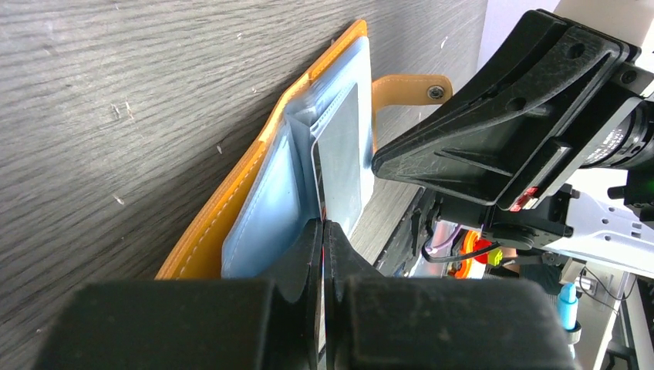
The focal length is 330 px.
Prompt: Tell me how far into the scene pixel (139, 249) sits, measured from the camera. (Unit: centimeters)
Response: Somewhere near 9.2 centimeters.

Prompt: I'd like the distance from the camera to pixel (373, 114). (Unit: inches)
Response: 8.1 inches from the camera.

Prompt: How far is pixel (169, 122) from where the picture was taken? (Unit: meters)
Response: That's 0.092 meters.

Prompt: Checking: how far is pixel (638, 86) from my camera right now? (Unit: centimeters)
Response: 15.1 centimeters or so.

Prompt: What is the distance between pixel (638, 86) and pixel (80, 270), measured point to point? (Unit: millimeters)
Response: Roughly 224 millimeters.

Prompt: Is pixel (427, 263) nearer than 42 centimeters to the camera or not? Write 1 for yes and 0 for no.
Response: 0

